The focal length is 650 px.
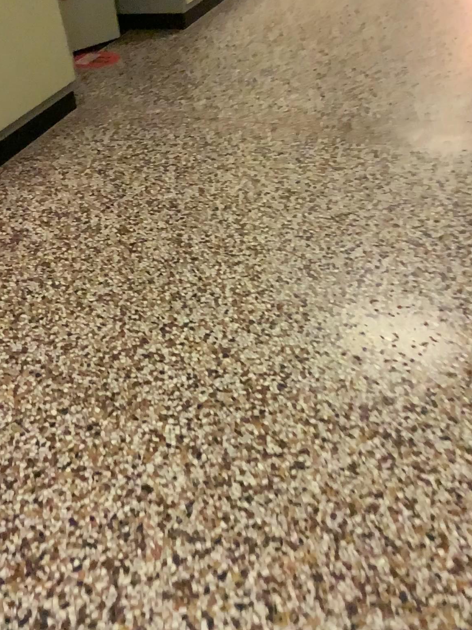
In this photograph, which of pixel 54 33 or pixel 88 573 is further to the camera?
pixel 54 33

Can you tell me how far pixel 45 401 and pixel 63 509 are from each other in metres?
0.35

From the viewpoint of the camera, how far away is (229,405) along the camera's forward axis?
1599 millimetres

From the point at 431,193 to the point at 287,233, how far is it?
575mm

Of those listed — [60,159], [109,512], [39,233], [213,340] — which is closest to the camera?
[109,512]

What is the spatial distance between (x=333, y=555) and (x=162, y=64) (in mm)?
3192

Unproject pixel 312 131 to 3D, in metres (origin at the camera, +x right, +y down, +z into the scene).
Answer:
(0.33, -0.80, 2.87)

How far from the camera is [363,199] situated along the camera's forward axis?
236cm

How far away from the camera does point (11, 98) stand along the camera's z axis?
2694 mm

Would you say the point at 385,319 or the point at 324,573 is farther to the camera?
the point at 385,319

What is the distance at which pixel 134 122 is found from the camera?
309 centimetres

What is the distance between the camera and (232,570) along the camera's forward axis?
1.25 metres

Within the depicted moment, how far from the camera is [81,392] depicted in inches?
65.7

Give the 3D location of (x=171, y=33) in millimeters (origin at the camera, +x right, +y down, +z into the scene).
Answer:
(-413, -1786, 4200)

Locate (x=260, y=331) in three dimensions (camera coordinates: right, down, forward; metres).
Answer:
(0.07, 0.05, 1.81)

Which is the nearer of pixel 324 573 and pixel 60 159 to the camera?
pixel 324 573

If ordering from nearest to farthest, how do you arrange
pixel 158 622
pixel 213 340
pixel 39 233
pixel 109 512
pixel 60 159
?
pixel 158 622 < pixel 109 512 < pixel 213 340 < pixel 39 233 < pixel 60 159

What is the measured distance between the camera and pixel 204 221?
231 cm

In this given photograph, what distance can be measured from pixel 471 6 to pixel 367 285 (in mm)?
3234

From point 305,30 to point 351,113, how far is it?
137 cm

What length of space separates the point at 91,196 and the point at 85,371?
1.00 metres

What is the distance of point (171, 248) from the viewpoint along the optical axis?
219 cm

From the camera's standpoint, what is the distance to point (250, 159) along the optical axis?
268cm
